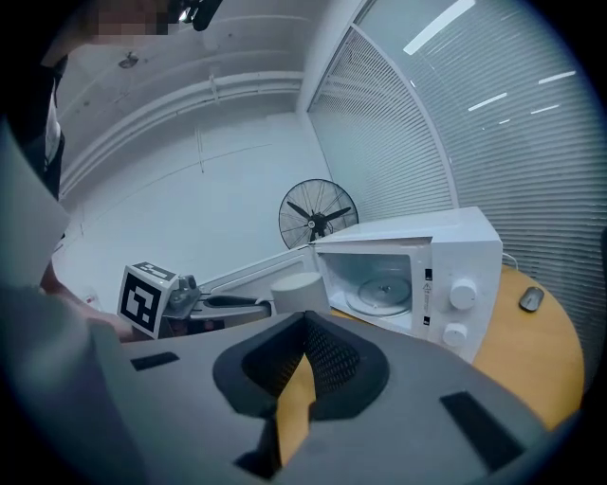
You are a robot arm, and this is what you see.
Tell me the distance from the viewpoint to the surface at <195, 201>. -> 1.35 m
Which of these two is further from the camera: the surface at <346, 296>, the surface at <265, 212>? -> the surface at <265, 212>
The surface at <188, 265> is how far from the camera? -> 1.32 m
